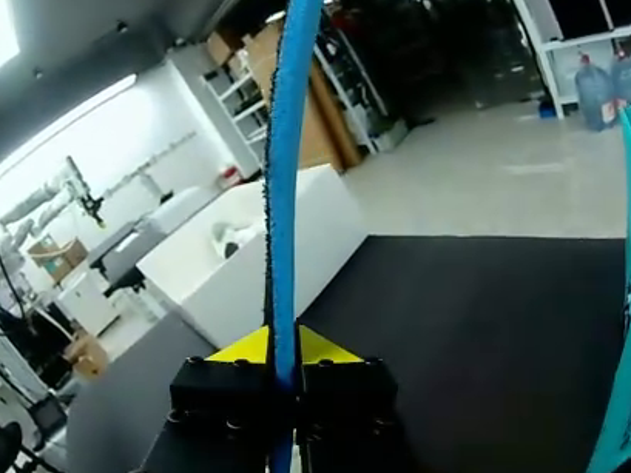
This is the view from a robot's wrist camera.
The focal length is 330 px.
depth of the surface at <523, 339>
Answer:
It's 0.252 m away.
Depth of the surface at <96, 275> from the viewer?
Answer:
3.034 m from the camera.
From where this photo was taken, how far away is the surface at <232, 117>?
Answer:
Around 4.800 m.
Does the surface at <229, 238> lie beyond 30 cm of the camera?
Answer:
Yes
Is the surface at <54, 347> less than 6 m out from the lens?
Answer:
Yes
